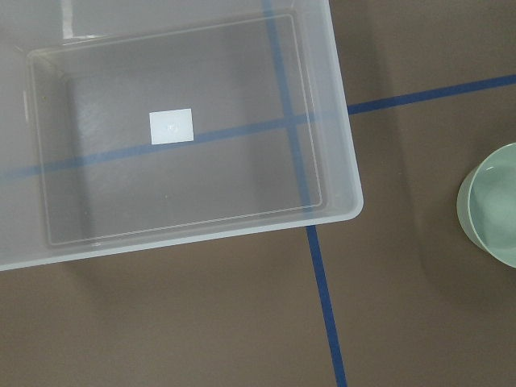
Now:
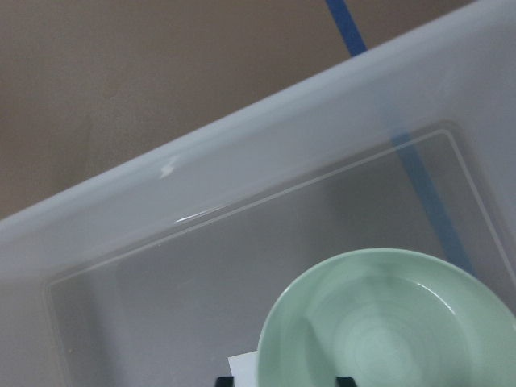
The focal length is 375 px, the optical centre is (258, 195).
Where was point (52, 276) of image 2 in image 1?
[37, 49]
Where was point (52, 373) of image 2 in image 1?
[27, 108]
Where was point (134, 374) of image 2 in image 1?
[86, 116]
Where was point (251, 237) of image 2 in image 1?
[176, 48]
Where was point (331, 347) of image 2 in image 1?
[209, 111]
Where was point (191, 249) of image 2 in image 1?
[138, 49]
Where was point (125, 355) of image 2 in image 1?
[82, 104]
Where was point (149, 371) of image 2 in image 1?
[97, 115]
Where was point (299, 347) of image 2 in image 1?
[192, 109]
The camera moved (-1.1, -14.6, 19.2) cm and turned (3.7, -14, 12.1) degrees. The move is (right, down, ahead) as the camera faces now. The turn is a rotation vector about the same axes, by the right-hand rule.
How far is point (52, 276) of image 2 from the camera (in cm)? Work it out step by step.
Match in image 1: (37, 49)
Lens distortion: small
With the camera's turn undone = (37, 49) rotated by (-3.7, 14, -12.1) degrees = (130, 124)
Disparity in y = 124 - 276 = -152 px
Pixels from centre = 124 - 195 = -71 px
Depth = (focal length * move down - pixels from centre * move ahead) / disparity = (375 * (-14.6) - (-71) * 19.2) / (-152) = (-5475 - (-1363.2)) / (-152) = -4111.8 / (-152) = 27.1 cm
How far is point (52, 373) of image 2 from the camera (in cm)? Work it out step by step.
Match in image 1: (27, 108)
Lens distortion: small
With the camera's turn undone = (27, 108) rotated by (-3.7, 14, -12.1) degrees = (131, 176)
Disparity in y = 176 - 373 = -197 px
Pixels from centre = 176 - 195 = -19 px
Depth = (focal length * move down - pixels from centre * move ahead) / disparity = (375 * (-14.6) - (-19) * 19.2) / (-197) = (-5475 - (-364.8)) / (-197) = -5110.2 / (-197) = 25.9 cm
